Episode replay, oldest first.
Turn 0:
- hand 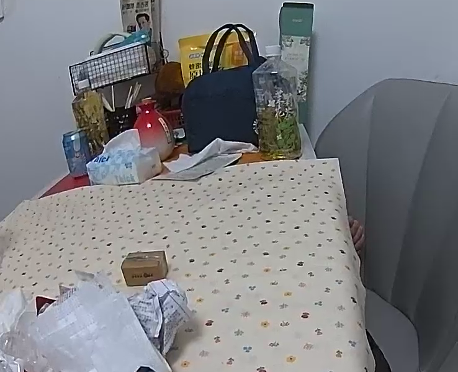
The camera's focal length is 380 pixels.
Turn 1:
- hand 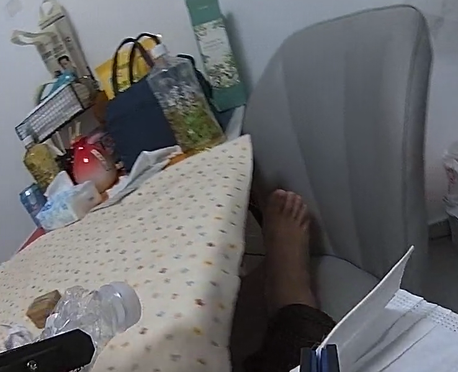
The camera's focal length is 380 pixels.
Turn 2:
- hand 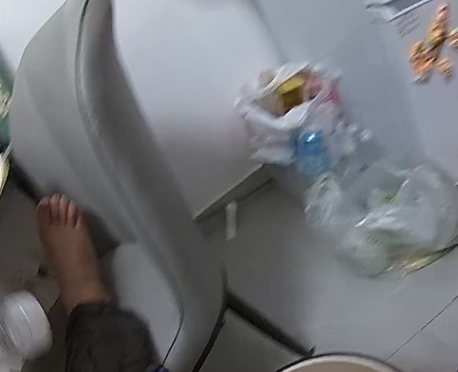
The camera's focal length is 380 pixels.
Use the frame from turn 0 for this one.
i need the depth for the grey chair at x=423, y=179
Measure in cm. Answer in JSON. {"value_cm": 65.7}
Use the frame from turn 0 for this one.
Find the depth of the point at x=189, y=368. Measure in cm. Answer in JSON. {"value_cm": 28.9}
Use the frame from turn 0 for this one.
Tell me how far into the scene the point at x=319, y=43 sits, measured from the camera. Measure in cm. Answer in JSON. {"value_cm": 106.4}
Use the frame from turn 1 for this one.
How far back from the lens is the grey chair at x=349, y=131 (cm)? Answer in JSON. {"value_cm": 61.2}
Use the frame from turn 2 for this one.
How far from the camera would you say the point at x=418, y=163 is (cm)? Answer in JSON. {"value_cm": 73.8}
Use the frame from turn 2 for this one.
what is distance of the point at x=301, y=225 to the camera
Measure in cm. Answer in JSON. {"value_cm": 115.4}
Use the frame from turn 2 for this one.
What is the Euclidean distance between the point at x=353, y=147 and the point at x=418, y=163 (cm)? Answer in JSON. {"value_cm": 23.4}
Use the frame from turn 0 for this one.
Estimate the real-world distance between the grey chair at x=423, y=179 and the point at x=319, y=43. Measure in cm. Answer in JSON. {"value_cm": 59.2}
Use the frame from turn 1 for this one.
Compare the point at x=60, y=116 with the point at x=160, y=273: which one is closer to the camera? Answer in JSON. {"value": "point at x=160, y=273"}
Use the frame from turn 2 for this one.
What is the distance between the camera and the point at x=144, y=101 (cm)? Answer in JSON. {"value_cm": 112.4}
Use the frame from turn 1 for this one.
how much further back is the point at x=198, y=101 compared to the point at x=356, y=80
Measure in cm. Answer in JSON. {"value_cm": 15.4}
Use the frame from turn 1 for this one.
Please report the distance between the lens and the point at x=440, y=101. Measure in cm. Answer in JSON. {"value_cm": 103.7}
